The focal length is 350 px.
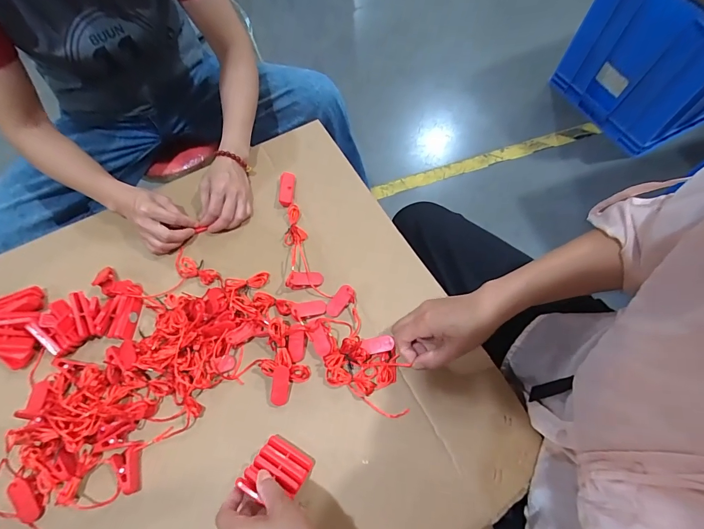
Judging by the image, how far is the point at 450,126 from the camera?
1.22 metres

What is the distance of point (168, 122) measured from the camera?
737 millimetres

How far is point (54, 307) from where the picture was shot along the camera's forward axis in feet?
1.52

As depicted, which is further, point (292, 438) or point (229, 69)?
point (229, 69)

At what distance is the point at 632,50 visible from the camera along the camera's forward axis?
1.03 meters

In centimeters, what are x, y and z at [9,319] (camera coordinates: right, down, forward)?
(-45.1, 7.2, 46.7)

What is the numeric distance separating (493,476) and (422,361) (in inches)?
6.67

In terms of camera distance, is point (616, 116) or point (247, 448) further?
point (616, 116)

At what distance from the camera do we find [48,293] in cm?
52.1

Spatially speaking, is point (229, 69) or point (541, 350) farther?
point (229, 69)

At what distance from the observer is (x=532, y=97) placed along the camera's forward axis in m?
1.34

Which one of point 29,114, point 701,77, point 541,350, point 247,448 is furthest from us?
point 701,77

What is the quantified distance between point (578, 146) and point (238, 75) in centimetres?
112.0

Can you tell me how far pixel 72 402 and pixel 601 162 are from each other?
4.702ft

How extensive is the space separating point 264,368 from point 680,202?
464 millimetres

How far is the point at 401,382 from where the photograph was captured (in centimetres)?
45.7

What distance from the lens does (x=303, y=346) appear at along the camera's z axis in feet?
1.54

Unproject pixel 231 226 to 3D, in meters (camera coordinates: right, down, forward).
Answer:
(-0.185, -0.059, 0.544)

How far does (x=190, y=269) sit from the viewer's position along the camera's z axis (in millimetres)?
524

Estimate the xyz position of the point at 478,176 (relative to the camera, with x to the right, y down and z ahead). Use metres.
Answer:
(0.392, -0.272, 1.103)

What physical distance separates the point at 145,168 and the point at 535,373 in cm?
82.7

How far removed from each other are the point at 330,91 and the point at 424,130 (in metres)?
0.66

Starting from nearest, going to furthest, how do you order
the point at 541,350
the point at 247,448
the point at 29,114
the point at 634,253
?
the point at 634,253
the point at 247,448
the point at 541,350
the point at 29,114
